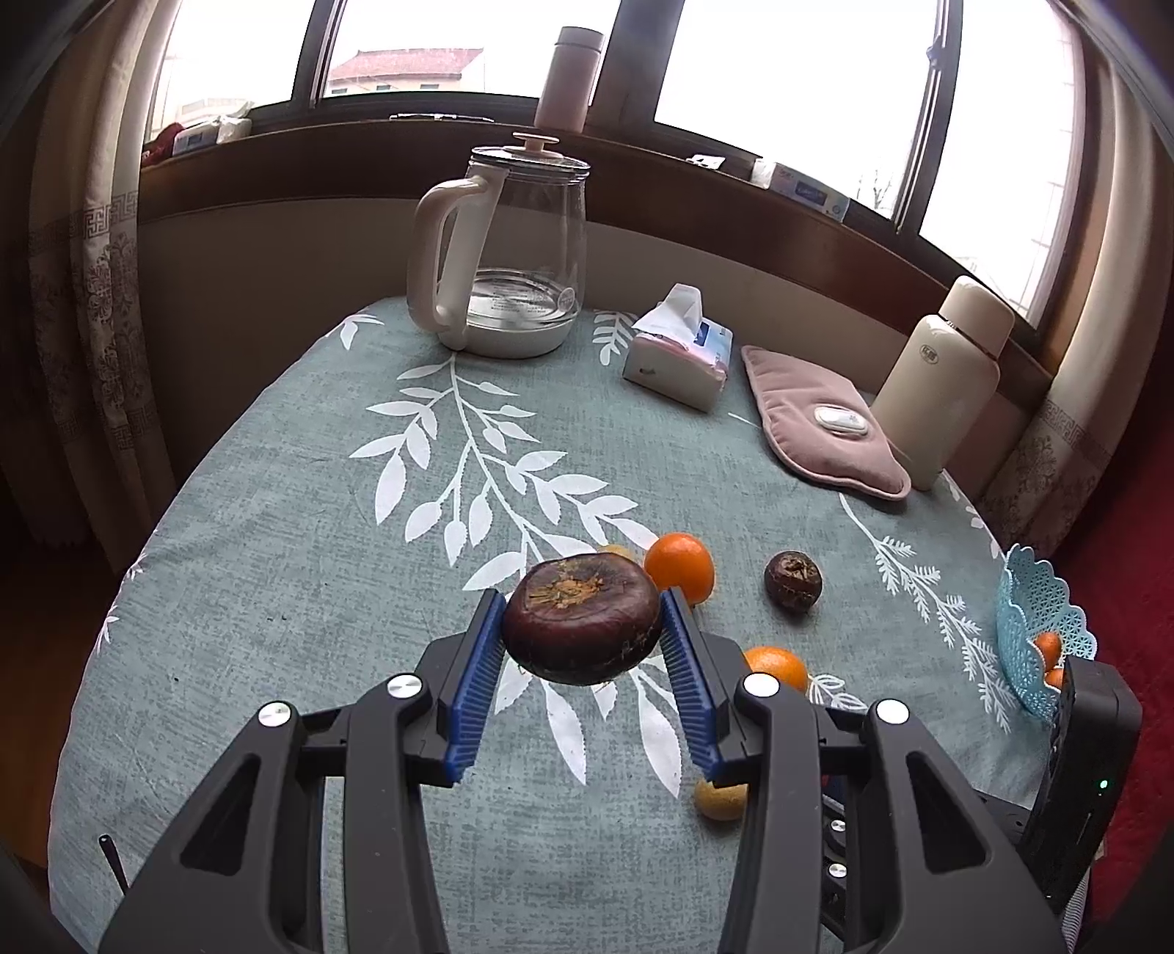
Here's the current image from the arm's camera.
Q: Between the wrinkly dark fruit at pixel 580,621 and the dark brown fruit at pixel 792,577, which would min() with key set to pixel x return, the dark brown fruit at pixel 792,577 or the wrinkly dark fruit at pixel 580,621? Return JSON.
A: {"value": "the wrinkly dark fruit"}
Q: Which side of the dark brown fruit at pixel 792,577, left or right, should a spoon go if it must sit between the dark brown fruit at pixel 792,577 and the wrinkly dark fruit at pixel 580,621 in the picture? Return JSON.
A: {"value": "left"}
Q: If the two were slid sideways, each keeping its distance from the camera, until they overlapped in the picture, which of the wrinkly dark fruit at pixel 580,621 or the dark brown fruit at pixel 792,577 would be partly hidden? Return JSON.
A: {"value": "the dark brown fruit"}
